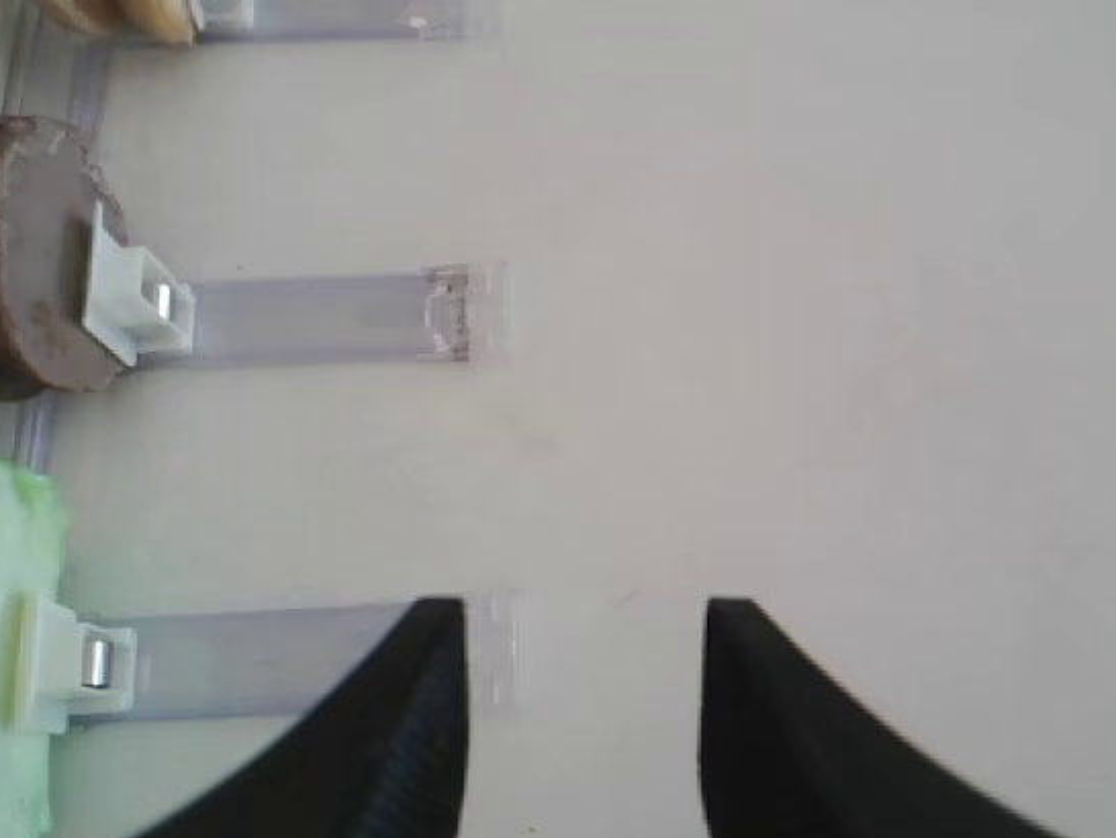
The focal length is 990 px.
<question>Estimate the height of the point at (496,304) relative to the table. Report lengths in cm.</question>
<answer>0.0</answer>
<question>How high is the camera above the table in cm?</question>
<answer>33.7</answer>
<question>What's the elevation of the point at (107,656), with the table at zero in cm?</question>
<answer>1.8</answer>
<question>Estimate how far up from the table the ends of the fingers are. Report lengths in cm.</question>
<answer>21.3</answer>
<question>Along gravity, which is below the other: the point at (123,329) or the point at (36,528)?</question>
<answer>point at (123,329)</answer>
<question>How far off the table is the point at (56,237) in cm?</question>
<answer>6.4</answer>
